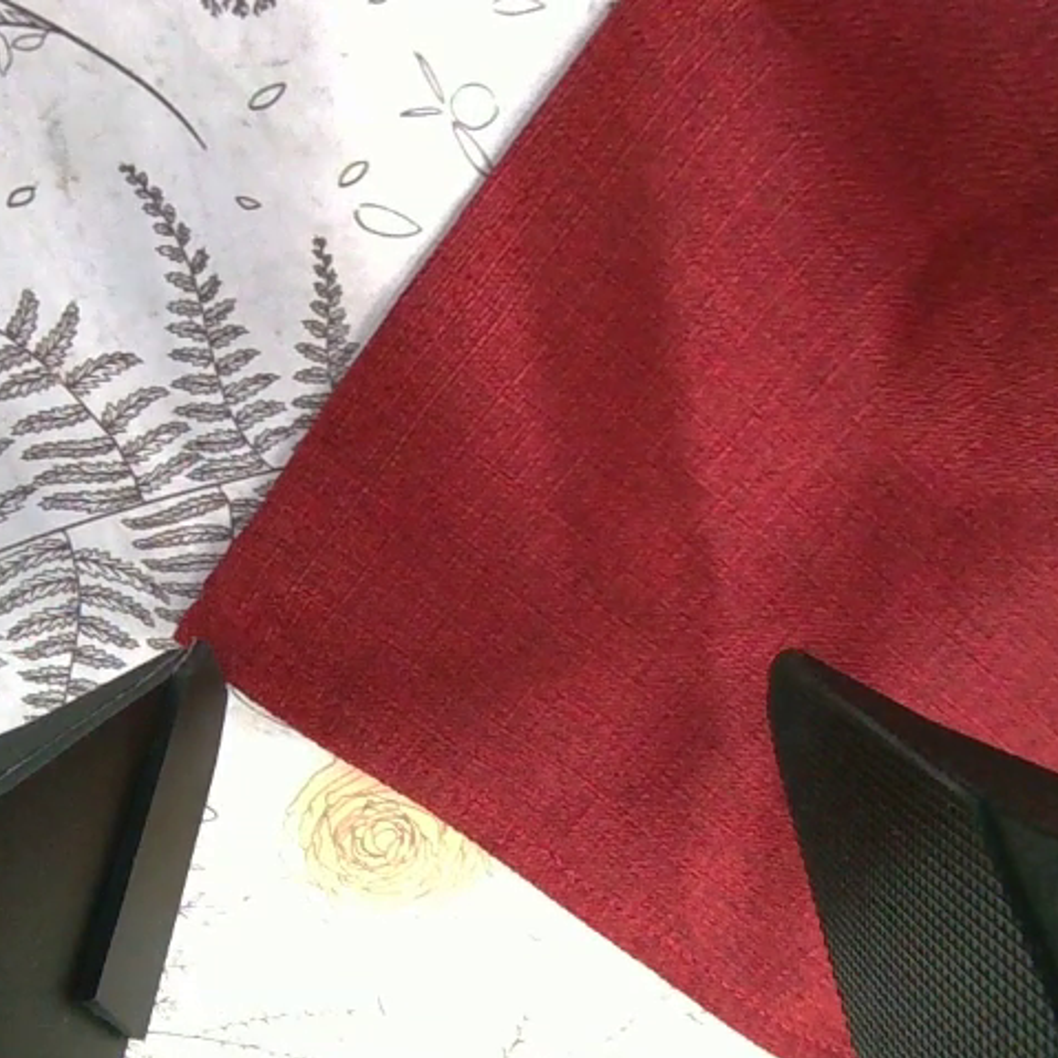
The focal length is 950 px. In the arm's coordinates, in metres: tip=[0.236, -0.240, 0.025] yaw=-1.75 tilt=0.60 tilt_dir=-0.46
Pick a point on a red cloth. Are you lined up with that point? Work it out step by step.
Red cloth: at (897, 365)
Spot straight below the gripper: (473, 625)
Gap right in the image ≈ 0.074 m
Gap up in the image ≈ 0.043 m
Image right, in the arm's axes = (cos(yaw), sin(yaw)) = (cos(-1.75), sin(-1.75)) = (-0.178, -0.984)
Image up, in the arm's axes = (-sin(yaw), cos(yaw)) = (0.984, -0.178)
Move = gap right × image right + gap up × image up = 0.074 × (-0.178, -0.984) + 0.043 × (0.984, -0.178) = (0.029, -0.080) m
Target = tip + move = (0.236, -0.240) + (0.029, -0.080) = (0.265, -0.320) m
Distance to move = √(0.029² + (-0.080)²) = 0.085 m
Lined up (within 0.02 m)? 0.085 ≥ 0.02, so no
